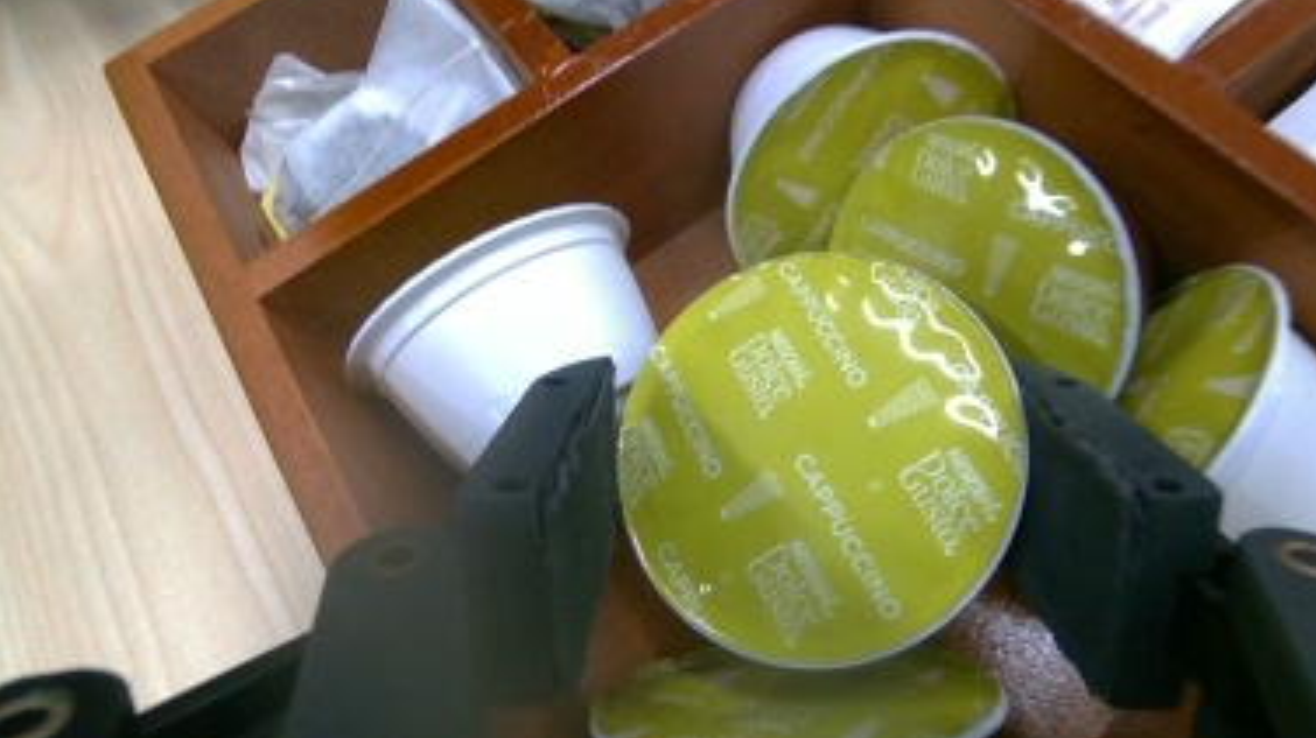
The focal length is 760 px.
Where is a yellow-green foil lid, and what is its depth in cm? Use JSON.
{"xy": [747, 480], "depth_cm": 8.7}
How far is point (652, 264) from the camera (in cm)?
16.4
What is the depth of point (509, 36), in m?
0.128
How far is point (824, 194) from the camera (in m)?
0.129
